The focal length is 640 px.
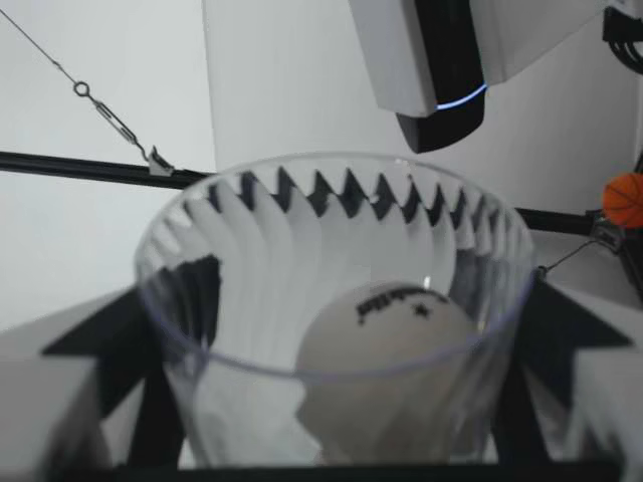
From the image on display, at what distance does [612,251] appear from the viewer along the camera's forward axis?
816 millimetres

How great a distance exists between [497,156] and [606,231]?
167 mm

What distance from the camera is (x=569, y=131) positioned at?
83.5cm

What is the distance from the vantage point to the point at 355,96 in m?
0.82

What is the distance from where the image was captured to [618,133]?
83.6 centimetres

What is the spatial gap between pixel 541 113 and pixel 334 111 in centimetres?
26.9

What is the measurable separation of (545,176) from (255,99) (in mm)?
391

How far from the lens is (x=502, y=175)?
2.764 ft

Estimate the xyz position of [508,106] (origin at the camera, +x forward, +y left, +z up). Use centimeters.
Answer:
(83.1, -21.7, 16.9)

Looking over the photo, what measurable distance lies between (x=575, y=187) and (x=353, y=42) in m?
0.35

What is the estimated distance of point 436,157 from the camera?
2.776 feet

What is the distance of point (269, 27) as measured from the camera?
31.32 inches

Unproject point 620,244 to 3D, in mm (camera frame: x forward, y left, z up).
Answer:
(805, -351, -9)

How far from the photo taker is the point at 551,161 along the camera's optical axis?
2.756 ft

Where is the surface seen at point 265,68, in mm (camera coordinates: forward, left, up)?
(815, 96, 215)

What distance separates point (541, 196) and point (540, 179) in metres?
0.02

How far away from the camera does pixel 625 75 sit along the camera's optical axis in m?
0.83

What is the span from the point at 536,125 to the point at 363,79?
23.3 cm
